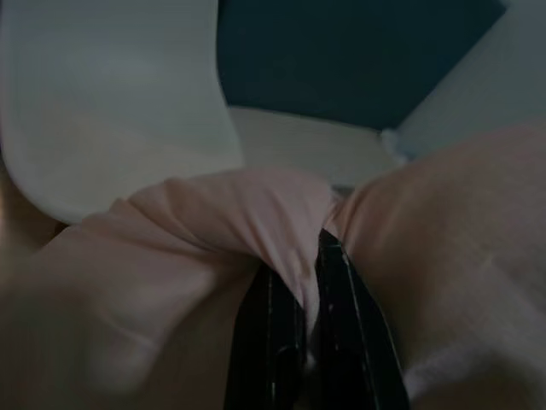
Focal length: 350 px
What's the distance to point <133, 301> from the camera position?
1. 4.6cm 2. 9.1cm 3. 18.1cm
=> 2
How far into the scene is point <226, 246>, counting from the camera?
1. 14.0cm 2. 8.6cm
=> 2
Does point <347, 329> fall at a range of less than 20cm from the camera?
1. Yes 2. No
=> 1
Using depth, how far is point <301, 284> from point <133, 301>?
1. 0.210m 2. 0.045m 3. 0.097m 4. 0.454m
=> 2
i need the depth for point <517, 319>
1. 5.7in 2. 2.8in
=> 2
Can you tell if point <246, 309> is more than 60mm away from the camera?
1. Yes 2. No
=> 1
